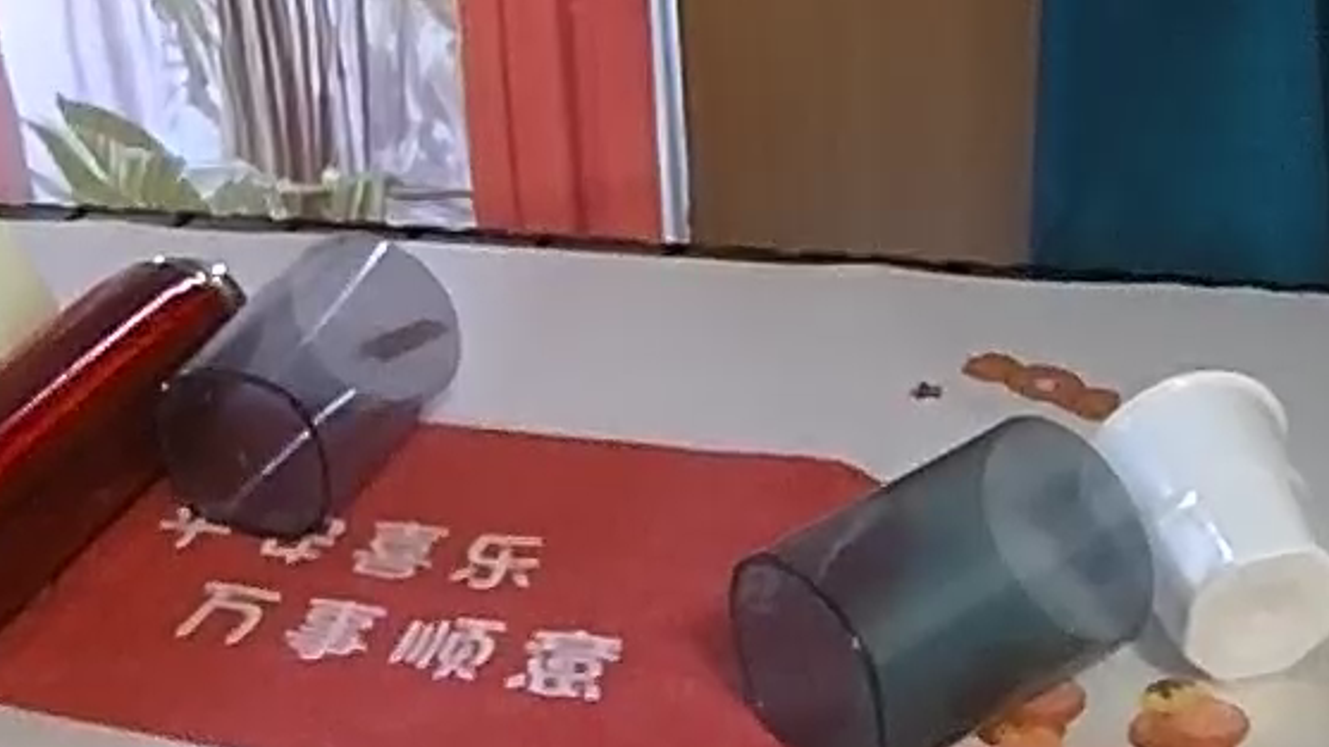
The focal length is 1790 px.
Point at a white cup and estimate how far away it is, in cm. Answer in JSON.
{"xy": [1251, 595], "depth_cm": 44.1}
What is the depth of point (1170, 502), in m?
0.454
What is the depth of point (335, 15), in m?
0.948
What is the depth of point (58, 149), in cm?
102.0
